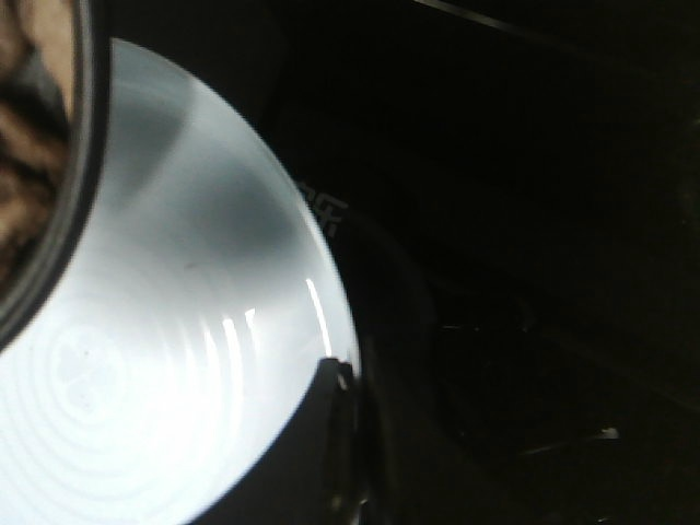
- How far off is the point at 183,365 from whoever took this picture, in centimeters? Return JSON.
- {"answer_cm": 14.6}
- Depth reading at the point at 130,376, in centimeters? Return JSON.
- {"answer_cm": 14.8}
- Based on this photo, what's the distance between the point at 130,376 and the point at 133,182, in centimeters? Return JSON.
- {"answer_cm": 5.3}
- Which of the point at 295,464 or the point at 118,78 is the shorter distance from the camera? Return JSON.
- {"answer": "point at 295,464"}
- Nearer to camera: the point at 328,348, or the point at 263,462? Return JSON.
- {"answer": "point at 263,462"}
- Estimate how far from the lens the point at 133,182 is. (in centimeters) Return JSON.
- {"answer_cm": 14.2}
